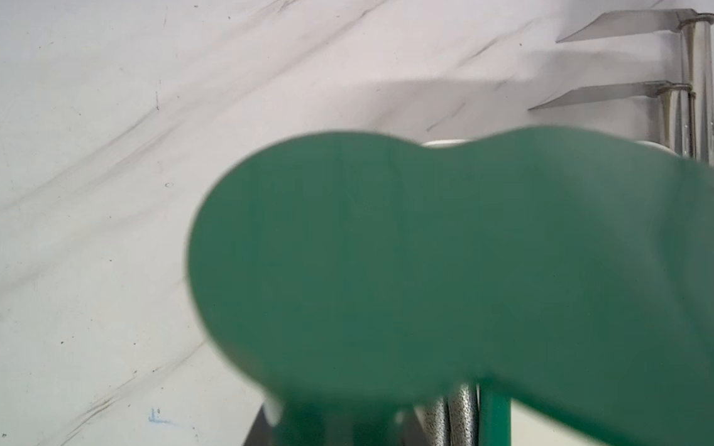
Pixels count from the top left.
Seen from the camera, pixel (85, 216) lies at a depth of 333 mm.
Seen from the camera, pixel (102, 191) lies at a depth of 335 mm.
Seen from the camera, pixel (115, 334) lies at a depth of 335 mm.
Seen from the camera, pixel (136, 222) lies at a depth of 339 mm.
Seen from the camera, pixel (348, 118) lies at a depth of 373 mm.
